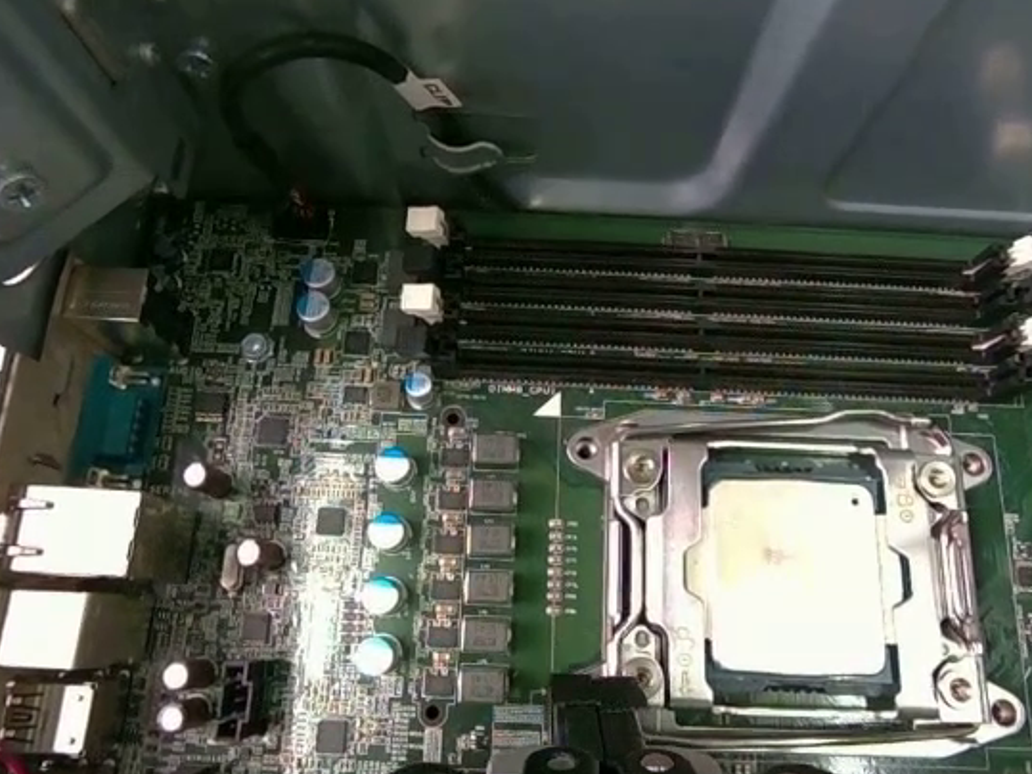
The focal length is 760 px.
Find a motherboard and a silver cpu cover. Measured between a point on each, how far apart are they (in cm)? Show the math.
Motherboard: at (404, 558), depth ≈ 17.3 cm
Silver cpu cover: at (791, 612), depth ≈ 16.5 cm
Offset across the image ≈ 8.6 cm
Depth offset = 17.3 − 16.5 = 0.8 cm
Total distance = √(offset across the image² + depth offset²) = √(8.6² + 0.8²) = 8.6 cm
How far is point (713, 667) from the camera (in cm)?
16.3
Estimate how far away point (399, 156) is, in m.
0.180
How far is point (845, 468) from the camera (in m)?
0.177
